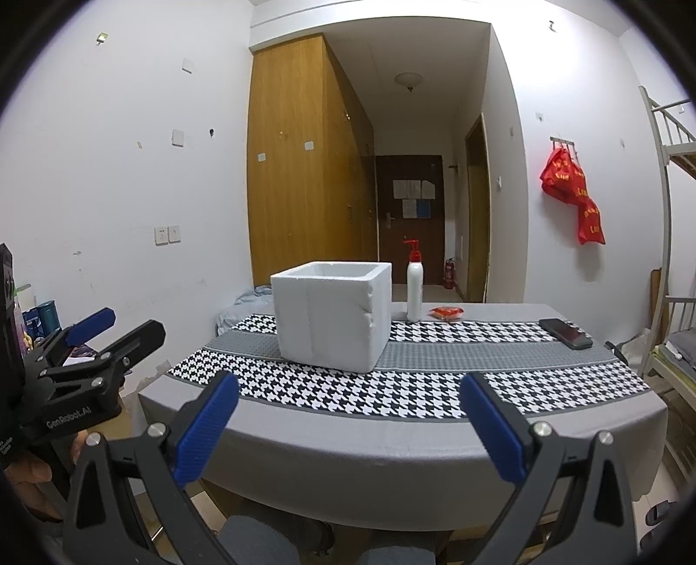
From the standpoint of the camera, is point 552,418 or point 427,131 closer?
point 552,418

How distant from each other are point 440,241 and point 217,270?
334.5cm

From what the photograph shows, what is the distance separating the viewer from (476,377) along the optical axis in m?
0.100

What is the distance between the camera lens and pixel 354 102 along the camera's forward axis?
234.1cm

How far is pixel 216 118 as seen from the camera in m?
1.260

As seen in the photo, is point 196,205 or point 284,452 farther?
point 196,205

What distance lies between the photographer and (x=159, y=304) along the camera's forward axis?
1.061 meters

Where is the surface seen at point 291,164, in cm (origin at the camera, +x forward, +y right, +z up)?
(160.9, -38.4, 87.9)

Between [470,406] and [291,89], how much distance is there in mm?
2081

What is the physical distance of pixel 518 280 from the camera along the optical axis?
1475 mm

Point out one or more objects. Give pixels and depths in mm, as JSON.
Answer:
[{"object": "table", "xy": [391, 439], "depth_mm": 284}]

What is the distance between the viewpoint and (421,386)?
0.388 m

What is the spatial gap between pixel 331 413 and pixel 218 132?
174.1 centimetres

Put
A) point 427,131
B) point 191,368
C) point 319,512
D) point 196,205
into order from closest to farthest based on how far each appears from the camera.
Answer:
point 319,512 → point 191,368 → point 196,205 → point 427,131

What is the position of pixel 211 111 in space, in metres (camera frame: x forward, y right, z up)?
(1.193, -0.849, 1.139)

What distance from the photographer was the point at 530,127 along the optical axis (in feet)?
3.579

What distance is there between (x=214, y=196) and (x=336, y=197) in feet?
2.902

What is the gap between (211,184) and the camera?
53.19 inches
